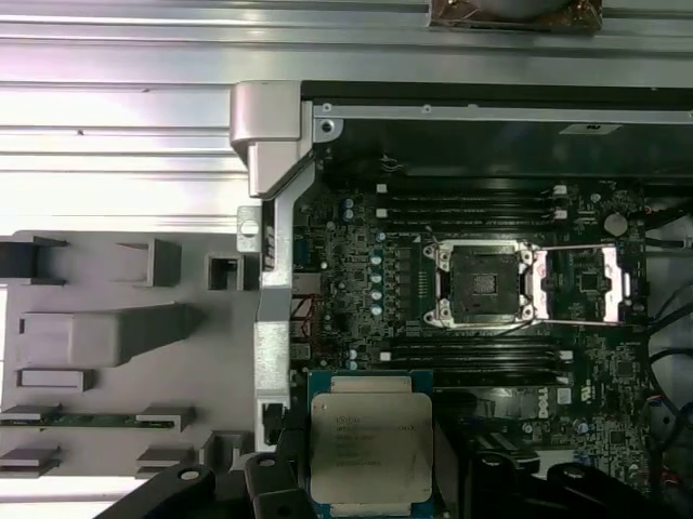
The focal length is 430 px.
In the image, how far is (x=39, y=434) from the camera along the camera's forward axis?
358mm

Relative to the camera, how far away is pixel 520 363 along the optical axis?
358 mm

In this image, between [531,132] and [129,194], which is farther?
[129,194]

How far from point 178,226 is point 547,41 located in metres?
0.380

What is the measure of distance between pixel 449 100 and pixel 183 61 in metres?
0.277

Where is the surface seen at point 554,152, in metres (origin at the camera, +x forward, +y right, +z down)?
(0.302, 0.149, -0.080)

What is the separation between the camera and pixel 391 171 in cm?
35.0

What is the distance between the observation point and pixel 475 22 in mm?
388

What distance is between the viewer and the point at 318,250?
361 mm

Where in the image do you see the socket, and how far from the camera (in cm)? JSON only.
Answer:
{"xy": [482, 283], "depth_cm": 36.0}

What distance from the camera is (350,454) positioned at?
5.87 inches

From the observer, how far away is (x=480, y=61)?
1.293 feet

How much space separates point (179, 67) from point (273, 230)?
0.249 m

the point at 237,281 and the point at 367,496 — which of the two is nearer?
the point at 367,496

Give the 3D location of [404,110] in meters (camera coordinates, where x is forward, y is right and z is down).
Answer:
(0.215, 0.030, -0.078)

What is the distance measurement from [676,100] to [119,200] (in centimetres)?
40.1

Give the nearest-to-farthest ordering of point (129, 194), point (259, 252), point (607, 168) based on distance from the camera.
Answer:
point (259, 252) < point (607, 168) < point (129, 194)

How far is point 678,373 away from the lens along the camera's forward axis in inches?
14.86
